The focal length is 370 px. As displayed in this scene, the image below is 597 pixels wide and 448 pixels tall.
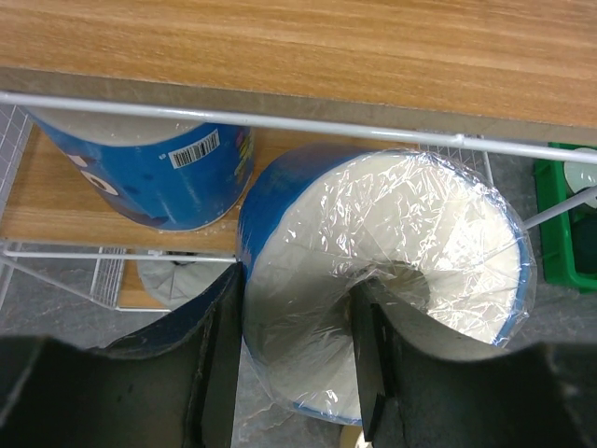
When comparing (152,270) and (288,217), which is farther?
(152,270)

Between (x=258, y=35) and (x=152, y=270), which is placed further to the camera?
(x=152, y=270)

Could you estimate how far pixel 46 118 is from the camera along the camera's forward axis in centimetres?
14.3

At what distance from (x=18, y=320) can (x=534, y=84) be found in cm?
54.8

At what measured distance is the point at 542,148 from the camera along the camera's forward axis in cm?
11.5

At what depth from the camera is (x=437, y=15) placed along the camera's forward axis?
11.4 cm

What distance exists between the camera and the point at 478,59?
0.362 ft

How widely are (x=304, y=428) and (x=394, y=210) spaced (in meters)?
0.401

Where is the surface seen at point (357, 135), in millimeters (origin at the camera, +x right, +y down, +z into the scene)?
(16, -27, 109)

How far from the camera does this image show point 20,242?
23.3 cm

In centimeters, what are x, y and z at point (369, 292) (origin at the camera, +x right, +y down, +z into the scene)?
(2.0, 2.0, 11.0)

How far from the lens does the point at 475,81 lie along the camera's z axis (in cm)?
10.7

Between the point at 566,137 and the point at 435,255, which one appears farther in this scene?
the point at 435,255

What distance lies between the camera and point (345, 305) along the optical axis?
0.133m

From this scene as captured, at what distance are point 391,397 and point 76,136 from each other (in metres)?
0.150

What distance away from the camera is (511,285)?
0.142 m

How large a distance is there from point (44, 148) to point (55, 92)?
19.9 cm
